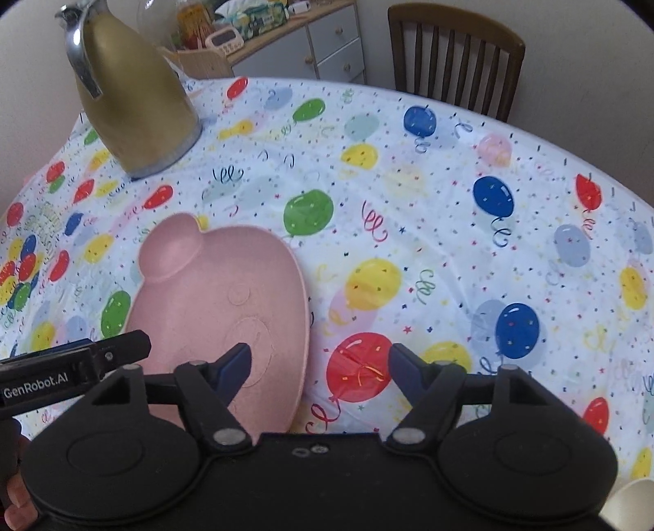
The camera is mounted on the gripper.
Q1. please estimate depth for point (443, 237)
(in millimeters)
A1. 238 millimeters

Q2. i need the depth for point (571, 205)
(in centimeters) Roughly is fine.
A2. 23 centimeters

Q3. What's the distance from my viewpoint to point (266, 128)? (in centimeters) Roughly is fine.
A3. 35 centimeters

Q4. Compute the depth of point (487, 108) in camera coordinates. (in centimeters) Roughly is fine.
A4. 71 centimeters

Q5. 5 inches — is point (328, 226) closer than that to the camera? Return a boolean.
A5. false

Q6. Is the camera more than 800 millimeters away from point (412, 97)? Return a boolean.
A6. false

